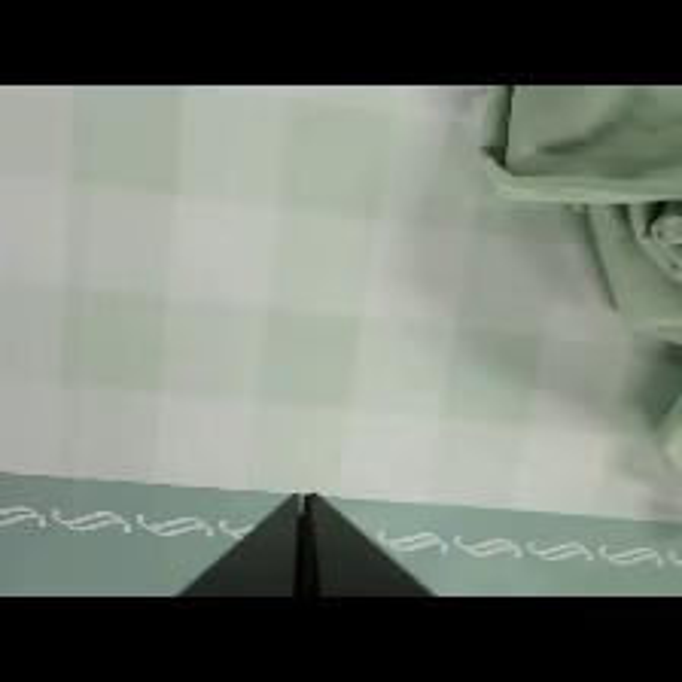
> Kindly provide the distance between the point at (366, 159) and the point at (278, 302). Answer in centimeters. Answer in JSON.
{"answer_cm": 6.9}
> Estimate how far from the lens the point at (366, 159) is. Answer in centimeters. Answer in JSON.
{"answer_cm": 28.8}
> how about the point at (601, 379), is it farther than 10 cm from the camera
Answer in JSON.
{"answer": true}
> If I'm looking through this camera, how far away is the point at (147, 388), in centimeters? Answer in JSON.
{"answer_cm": 30.1}
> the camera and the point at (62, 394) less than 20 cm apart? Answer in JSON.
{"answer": false}
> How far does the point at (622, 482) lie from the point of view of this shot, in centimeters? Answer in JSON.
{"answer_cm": 34.0}
